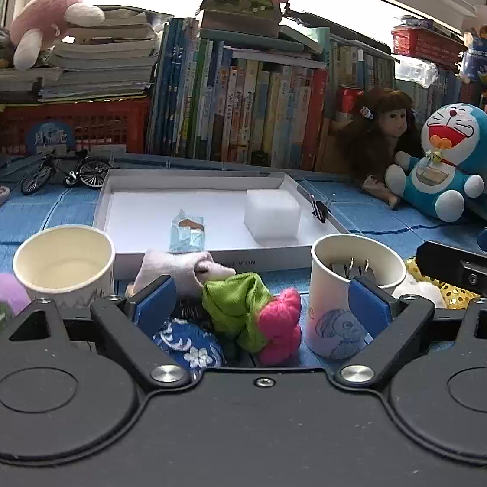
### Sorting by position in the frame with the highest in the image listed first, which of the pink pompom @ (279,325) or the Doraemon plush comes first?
The Doraemon plush.

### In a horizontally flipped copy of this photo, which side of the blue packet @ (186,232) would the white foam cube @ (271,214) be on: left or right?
Left.

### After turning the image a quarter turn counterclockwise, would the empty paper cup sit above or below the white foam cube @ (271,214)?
Below.

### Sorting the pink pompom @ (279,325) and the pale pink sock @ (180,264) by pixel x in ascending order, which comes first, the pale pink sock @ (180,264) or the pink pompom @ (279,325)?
The pale pink sock.

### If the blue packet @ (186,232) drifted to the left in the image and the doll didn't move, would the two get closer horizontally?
No.

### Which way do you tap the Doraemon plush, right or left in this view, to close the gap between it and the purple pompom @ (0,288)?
Left.

